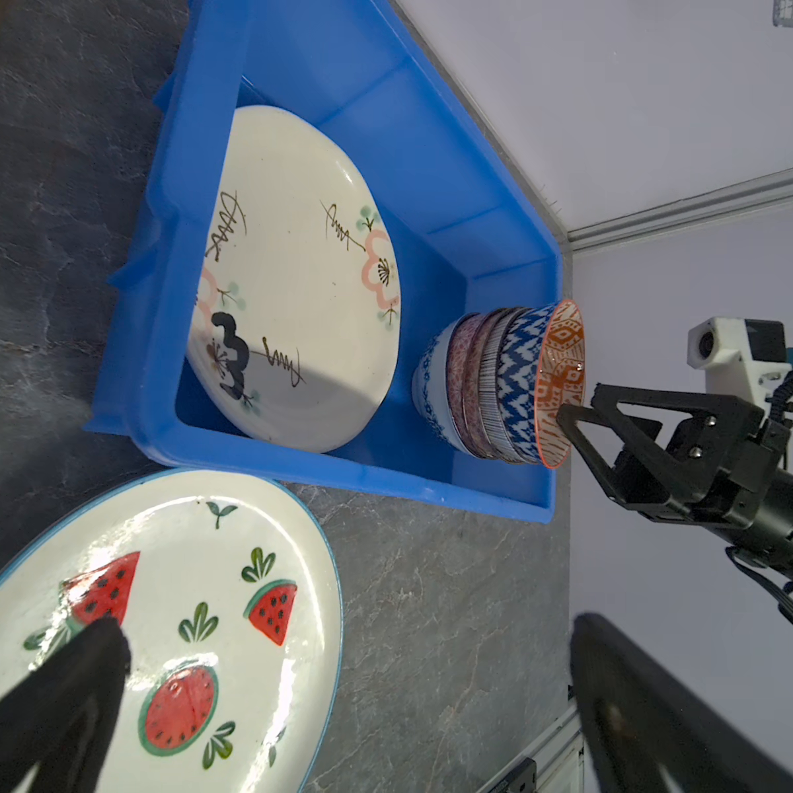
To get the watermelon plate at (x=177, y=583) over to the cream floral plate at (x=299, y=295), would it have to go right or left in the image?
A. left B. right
B.
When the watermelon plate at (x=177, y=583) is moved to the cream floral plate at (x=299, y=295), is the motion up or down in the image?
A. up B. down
A.
